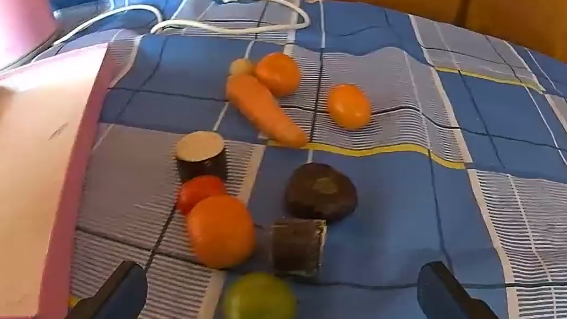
To pick up the carrot at (248, 94), how wide is it across in millimeters?
26 mm
the depth at the blue checked cloth at (495, 162)?
A. 129 mm B. 235 mm C. 71 mm
B
For this photo, is the carrot at (248, 94) or the red tomato at (197, 188) closer to the camera?
A. the carrot B. the red tomato
B
